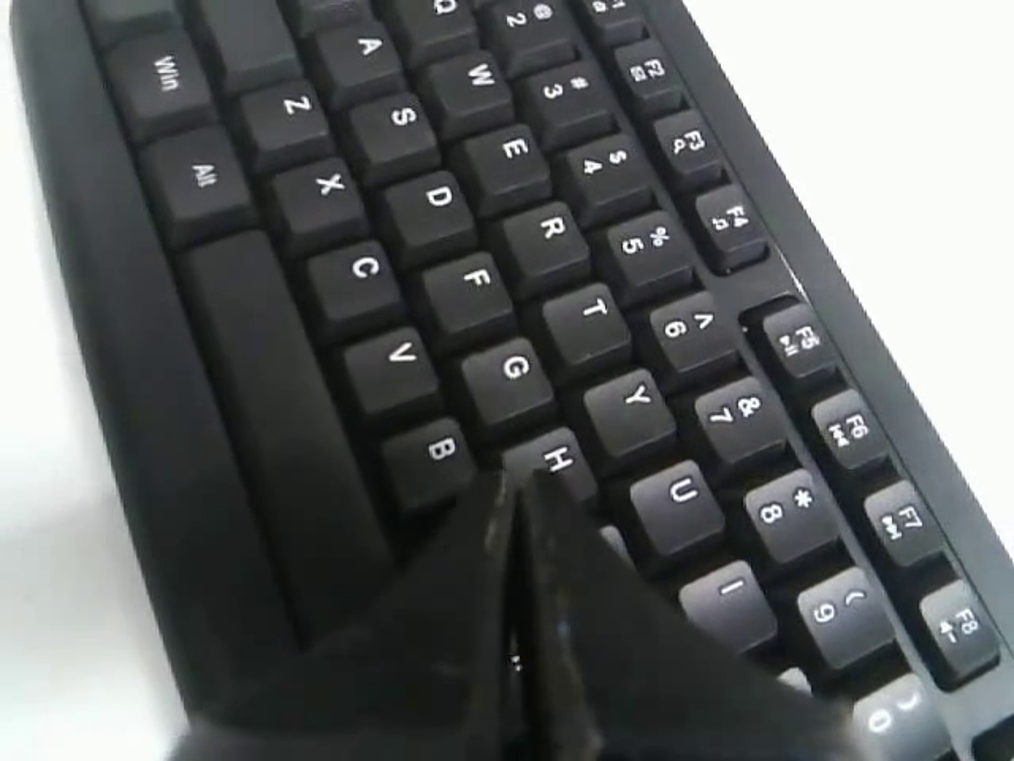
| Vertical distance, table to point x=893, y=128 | 0.0cm. |
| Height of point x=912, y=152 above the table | 0.0cm. |
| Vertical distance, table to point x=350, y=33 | 1.6cm. |
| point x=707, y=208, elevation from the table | 2.0cm. |
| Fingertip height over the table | 3.1cm. |
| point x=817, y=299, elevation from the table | 1.8cm. |
